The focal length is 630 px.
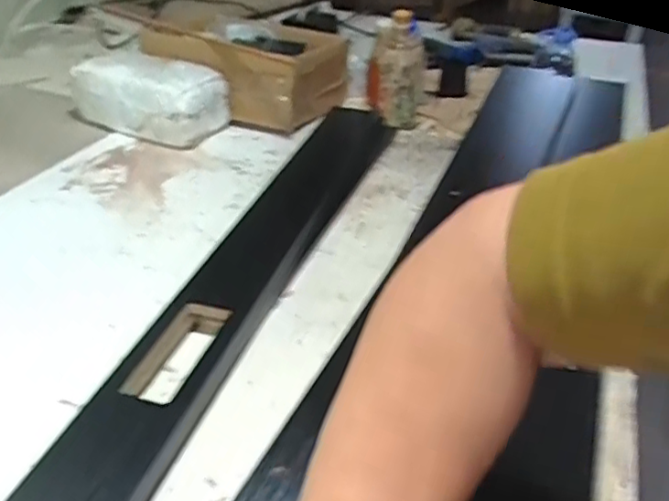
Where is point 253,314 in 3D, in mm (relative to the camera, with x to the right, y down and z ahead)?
(-93, 73, 727)

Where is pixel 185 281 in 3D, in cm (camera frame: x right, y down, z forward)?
(-17.9, 3.7, 75.8)

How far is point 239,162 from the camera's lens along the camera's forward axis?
104.3 cm

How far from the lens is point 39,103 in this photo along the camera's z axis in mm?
1193

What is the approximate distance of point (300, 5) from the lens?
5.990 feet

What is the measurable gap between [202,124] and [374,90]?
1.202ft

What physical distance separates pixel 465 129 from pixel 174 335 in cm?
68.6

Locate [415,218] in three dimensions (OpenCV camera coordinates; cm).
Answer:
(11.2, -4.5, 86.9)

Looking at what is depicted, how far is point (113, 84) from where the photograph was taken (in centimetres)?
104.7

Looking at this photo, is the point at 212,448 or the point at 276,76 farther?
the point at 276,76

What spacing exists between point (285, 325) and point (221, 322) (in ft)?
0.222

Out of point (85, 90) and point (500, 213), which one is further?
point (85, 90)

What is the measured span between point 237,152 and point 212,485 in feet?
2.166

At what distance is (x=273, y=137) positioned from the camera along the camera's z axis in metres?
1.103

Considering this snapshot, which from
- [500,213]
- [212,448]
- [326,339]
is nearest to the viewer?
[500,213]

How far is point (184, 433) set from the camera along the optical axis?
54.6cm

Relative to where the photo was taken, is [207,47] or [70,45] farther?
[70,45]

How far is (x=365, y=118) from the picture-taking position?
3.475ft

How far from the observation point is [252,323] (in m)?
0.709

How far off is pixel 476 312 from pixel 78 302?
56.7cm

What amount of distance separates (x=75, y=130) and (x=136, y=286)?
51.8 cm

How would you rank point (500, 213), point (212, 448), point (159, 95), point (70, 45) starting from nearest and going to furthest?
point (500, 213) → point (212, 448) → point (159, 95) → point (70, 45)

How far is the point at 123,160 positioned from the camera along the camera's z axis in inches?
39.62
